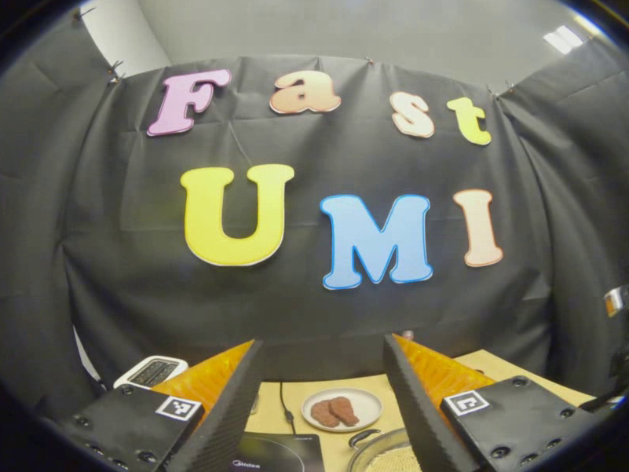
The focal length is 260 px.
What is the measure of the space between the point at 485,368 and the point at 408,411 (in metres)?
0.800

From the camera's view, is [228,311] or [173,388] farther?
[228,311]

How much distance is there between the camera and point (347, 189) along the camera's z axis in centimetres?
66.8

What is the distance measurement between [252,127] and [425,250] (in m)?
0.656

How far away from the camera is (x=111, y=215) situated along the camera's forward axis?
58.5 centimetres

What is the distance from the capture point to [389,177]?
684mm

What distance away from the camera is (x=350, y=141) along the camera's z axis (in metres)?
0.692

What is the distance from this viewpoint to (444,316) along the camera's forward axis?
2.184 feet

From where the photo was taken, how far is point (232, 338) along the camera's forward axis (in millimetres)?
612

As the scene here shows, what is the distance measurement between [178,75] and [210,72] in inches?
5.65

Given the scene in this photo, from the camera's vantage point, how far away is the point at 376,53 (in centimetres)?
123.8

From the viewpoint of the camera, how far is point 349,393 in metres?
0.563

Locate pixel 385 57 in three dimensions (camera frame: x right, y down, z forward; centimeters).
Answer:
(48.2, -136.4, 124.0)

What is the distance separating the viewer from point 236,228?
2.081 feet

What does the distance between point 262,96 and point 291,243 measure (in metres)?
0.564

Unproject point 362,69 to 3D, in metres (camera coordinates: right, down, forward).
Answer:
(0.187, -0.728, 0.757)

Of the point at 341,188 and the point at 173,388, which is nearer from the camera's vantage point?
the point at 173,388

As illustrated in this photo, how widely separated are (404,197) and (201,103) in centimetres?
76.0

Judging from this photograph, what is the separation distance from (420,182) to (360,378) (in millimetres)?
703

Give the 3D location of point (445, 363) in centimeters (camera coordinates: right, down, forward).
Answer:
(6.5, 7.3, 9.8)

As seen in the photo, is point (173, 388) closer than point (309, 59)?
Yes
